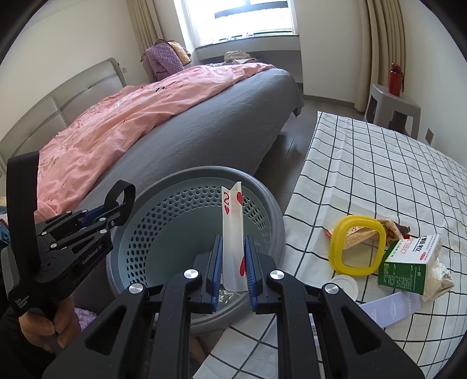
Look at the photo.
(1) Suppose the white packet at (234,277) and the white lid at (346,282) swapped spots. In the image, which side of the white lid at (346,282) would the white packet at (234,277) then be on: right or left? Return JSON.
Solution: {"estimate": "right"}
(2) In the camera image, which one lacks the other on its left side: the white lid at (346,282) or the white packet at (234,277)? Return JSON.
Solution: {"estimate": "the white packet"}
